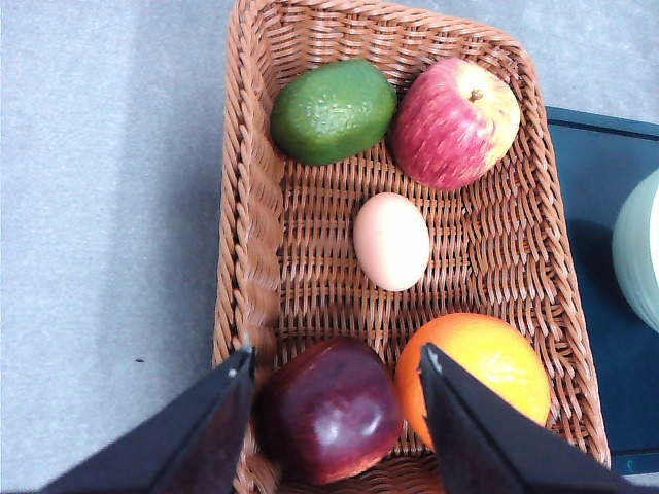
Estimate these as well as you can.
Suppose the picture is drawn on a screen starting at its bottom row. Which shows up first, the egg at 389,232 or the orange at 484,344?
the orange
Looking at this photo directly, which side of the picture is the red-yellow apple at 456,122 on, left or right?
right
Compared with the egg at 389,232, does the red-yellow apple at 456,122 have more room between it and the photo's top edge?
no
